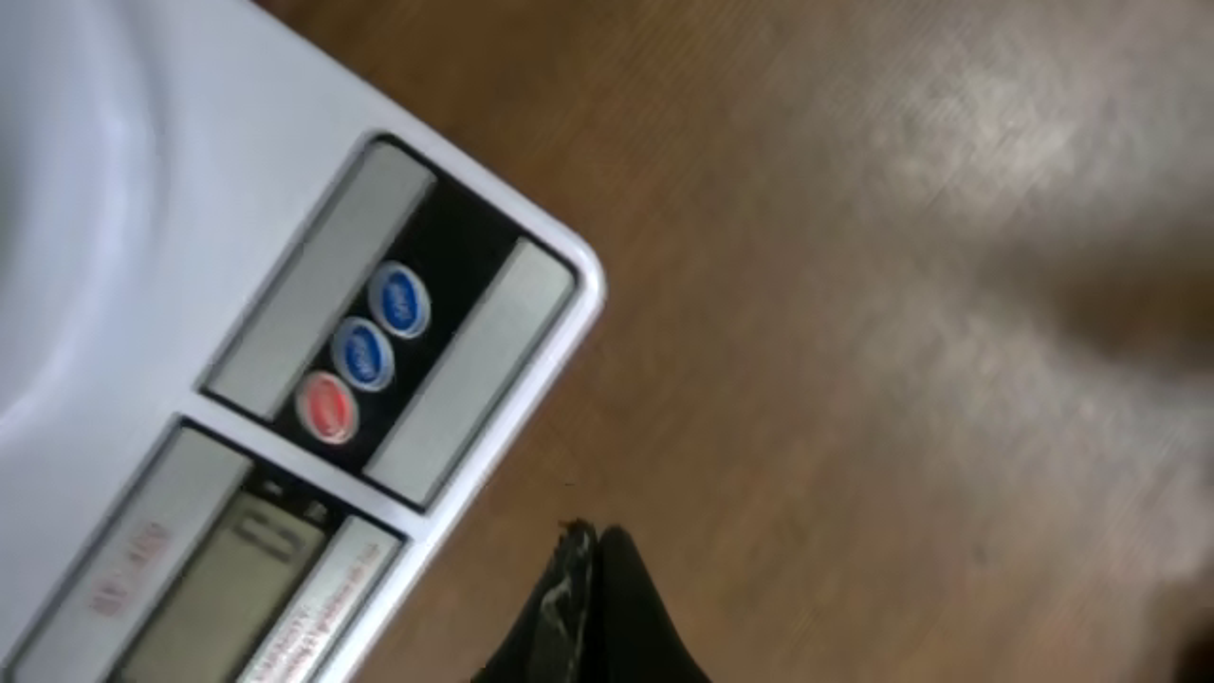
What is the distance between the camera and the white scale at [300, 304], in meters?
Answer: 0.132 meters
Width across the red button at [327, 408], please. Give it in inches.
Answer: 0.6 inches
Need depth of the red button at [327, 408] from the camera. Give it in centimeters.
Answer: 13.6 centimeters
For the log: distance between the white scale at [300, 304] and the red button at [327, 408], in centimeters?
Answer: 2.4 centimeters
